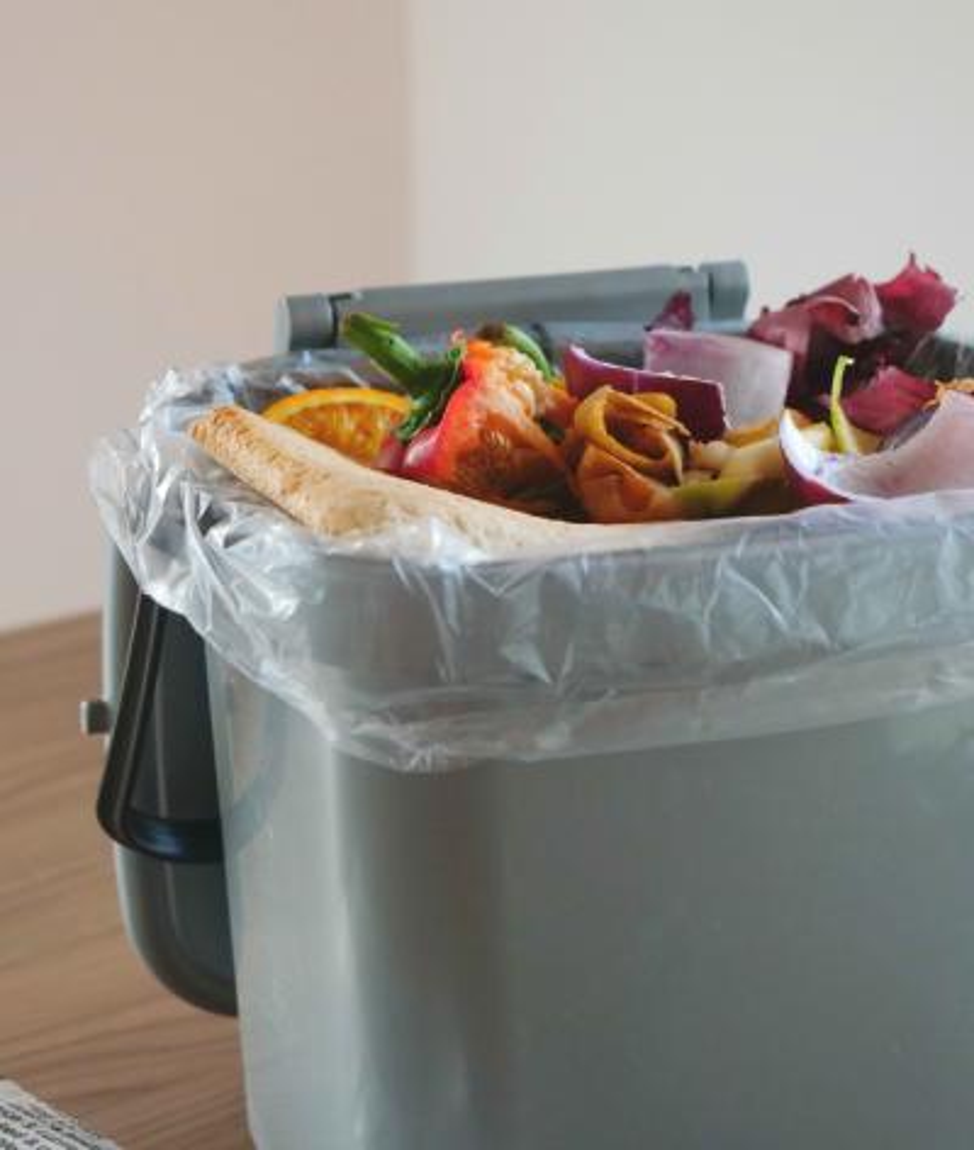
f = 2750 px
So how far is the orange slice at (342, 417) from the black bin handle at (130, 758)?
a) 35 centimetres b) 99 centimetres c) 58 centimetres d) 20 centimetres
d
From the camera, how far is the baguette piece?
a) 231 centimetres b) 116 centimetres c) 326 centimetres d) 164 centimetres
b
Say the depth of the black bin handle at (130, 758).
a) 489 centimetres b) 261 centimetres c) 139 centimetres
c
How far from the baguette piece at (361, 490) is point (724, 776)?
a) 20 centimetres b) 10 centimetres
a
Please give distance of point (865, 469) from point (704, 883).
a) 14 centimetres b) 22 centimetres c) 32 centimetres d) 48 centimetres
b
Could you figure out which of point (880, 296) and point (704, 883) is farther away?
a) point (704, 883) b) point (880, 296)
b
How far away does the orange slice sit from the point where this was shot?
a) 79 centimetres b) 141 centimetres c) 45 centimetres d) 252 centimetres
b
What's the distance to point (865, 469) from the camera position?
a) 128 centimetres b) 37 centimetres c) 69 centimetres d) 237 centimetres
a
